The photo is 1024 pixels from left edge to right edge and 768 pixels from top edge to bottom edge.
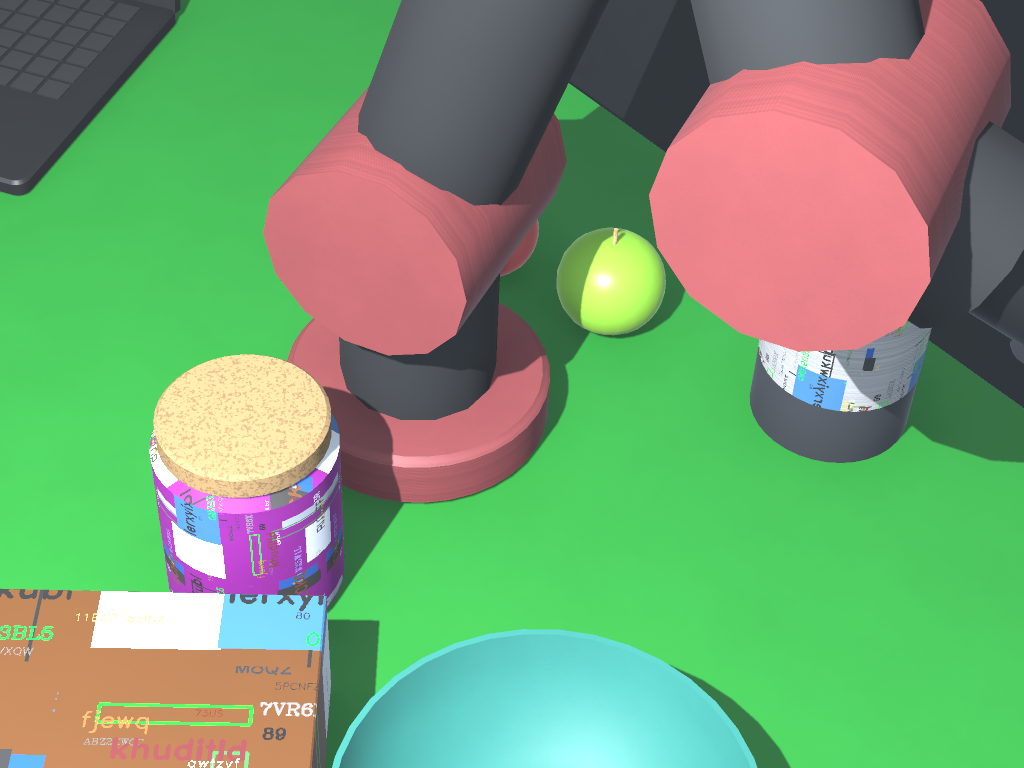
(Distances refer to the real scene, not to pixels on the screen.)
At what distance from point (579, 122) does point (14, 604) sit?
21.29 inches

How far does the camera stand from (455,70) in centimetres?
82.5

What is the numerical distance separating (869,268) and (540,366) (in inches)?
14.02

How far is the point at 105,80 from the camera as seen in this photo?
1234 millimetres

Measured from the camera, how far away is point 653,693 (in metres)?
0.867

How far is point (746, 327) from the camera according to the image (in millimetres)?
738

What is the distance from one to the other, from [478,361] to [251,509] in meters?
0.175

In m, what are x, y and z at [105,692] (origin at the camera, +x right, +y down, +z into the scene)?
(-0.176, 0.133, 0.824)

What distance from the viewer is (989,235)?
28.18 inches

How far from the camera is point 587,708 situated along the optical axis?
880mm

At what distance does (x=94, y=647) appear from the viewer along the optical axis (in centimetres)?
84.1

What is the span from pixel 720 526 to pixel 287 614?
0.255 m

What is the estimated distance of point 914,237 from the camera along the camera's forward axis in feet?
2.217

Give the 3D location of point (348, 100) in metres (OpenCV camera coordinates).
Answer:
(-0.107, -0.186, 1.248)

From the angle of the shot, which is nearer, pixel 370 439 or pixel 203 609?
pixel 203 609

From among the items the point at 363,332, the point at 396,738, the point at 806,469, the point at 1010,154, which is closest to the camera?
the point at 1010,154

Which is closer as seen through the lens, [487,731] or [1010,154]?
[1010,154]
